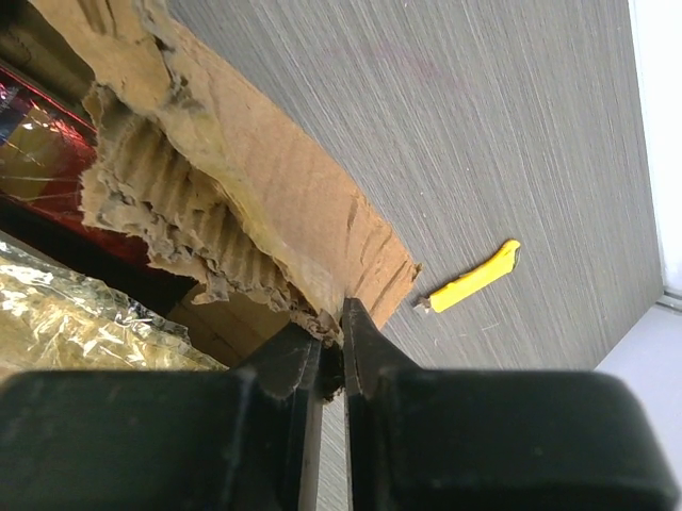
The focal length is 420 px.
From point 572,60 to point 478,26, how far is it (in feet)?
0.444

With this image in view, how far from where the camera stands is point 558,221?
491 mm

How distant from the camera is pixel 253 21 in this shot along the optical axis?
0.913ft

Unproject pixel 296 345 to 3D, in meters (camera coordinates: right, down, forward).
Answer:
(-0.010, 0.021, 0.095)

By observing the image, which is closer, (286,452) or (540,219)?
(286,452)

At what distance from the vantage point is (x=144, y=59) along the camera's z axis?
0.291ft

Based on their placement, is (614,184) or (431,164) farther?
(614,184)

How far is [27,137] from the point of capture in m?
0.197

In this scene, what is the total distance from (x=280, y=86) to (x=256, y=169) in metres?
0.210

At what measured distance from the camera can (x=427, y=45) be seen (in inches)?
13.55

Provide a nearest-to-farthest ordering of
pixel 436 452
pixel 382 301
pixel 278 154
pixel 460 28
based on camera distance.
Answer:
pixel 436 452
pixel 278 154
pixel 382 301
pixel 460 28

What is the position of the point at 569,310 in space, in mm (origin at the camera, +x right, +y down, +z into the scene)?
(305, 74, 556)

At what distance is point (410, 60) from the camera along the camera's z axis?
34.1 cm

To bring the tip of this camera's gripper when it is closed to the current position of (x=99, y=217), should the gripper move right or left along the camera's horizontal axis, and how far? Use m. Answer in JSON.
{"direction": "left", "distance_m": 0.050}

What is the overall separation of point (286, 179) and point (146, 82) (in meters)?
0.044

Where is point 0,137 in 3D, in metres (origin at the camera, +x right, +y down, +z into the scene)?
(-0.159, -0.055, 0.192)

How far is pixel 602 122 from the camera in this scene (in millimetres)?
477

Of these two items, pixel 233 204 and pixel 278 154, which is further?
pixel 278 154

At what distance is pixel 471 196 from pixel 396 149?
104 mm

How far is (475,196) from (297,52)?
222 mm

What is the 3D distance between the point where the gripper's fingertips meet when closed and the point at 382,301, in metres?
0.021

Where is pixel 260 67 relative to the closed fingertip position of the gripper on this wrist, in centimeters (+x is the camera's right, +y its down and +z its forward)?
(-5.4, -14.8, 13.9)

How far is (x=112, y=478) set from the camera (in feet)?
0.096

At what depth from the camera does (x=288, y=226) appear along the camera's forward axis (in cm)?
12.0

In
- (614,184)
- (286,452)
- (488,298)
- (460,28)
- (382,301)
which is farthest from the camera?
(614,184)

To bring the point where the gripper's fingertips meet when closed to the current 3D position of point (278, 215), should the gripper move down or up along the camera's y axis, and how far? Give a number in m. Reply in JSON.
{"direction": "up", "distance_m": 0.029}

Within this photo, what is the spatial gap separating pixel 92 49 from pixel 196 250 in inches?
1.85
